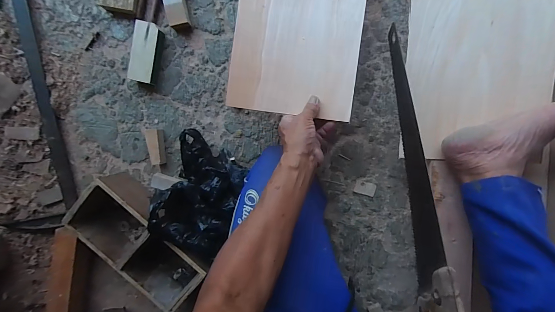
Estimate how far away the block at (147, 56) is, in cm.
63.7
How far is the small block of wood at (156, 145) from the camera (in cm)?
65.3
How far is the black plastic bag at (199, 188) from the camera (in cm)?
61.4
